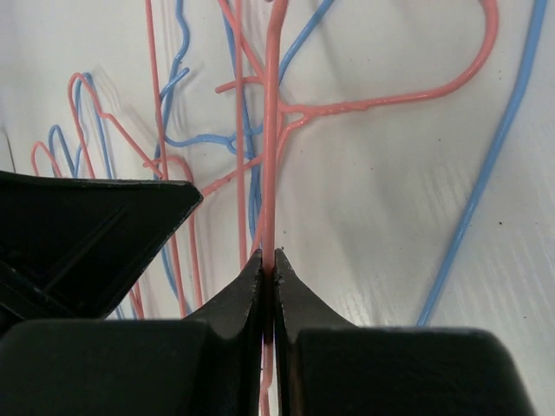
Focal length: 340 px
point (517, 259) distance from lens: 14 centimetres
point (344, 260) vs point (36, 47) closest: point (344, 260)
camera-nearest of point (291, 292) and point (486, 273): point (291, 292)
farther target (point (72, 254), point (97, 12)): point (97, 12)
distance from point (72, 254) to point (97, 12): 32 centimetres
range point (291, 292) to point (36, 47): 55 centimetres
